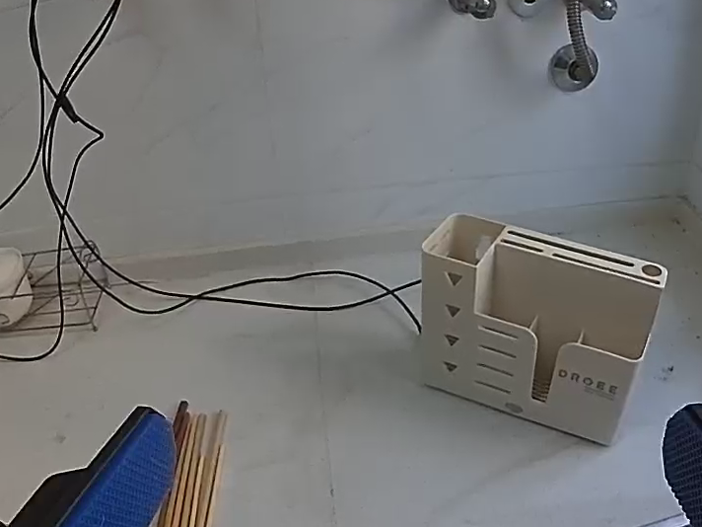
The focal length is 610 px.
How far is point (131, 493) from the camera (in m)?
0.09
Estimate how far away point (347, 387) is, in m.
0.63
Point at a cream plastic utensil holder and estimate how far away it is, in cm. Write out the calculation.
Position in the image: (533, 326)
Opposite edges: (423, 289), (642, 357)
Apparent size = sqrt((642 - 423)^2 + (357 - 289)^2) = 229 px
Real size: about 21.3 cm
Distance = focal length * real size / apparent size = 610 * 21.3 / 229 = 56.7 cm
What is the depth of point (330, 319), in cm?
72.3
